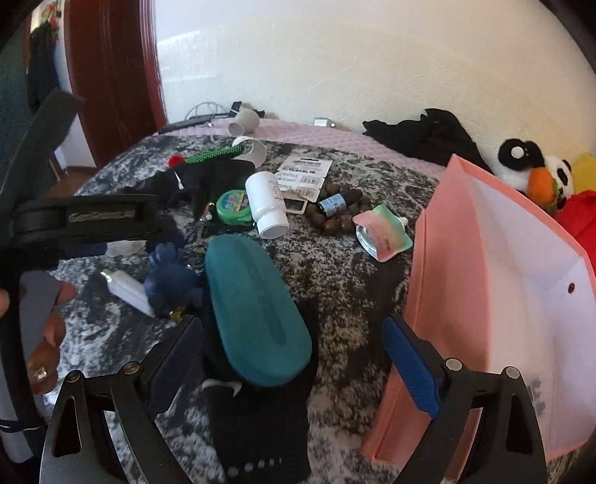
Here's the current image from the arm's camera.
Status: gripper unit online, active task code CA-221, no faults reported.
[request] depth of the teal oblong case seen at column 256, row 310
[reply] 167 millimetres
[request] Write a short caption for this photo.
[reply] Gripper over a cluttered patterned surface
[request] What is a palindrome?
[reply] A palindrome is a word or phrase that reads the same forwards and backwards, such as "level".
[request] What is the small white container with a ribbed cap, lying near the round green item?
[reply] A plastic bottle
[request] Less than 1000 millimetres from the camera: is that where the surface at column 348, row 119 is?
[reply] yes
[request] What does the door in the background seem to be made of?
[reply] Dark brown wood
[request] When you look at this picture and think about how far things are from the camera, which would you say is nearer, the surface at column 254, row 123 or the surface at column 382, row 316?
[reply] the surface at column 382, row 316
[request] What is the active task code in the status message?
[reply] CA-221
